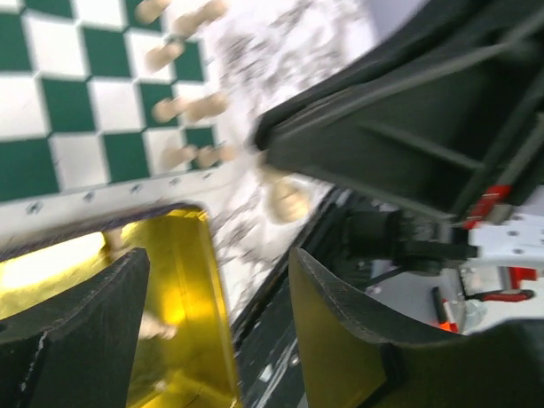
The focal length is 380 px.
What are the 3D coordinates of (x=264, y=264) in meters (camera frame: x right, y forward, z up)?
(-0.009, 0.396, -0.063)

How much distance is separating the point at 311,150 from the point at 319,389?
0.074 metres

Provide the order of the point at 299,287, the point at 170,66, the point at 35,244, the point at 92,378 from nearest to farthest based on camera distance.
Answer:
the point at 92,378
the point at 299,287
the point at 35,244
the point at 170,66

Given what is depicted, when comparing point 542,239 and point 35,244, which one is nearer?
point 35,244

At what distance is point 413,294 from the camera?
71.4 cm

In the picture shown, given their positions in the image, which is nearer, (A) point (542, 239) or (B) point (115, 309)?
(B) point (115, 309)

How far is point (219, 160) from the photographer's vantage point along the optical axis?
0.315 m

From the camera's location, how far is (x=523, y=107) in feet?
0.456

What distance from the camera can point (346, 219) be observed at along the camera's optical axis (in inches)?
20.14

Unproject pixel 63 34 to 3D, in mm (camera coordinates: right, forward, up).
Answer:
(-136, 239, 111)

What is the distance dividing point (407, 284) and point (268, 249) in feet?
1.263

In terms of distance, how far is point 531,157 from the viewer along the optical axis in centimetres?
15.2

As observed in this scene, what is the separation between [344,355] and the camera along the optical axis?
76 millimetres

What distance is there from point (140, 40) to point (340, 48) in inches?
12.97

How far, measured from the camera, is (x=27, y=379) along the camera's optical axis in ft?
0.186

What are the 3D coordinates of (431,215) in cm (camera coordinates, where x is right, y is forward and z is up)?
(6.2, 15.5, -0.5)

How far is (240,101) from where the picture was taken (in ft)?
1.227

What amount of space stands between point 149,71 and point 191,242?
0.448 feet

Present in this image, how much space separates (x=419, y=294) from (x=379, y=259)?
304mm

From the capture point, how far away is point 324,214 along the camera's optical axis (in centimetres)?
49.3

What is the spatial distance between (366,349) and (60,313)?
2.47 inches

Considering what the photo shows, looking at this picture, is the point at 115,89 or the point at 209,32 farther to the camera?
the point at 209,32

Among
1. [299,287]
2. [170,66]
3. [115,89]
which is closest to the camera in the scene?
[299,287]
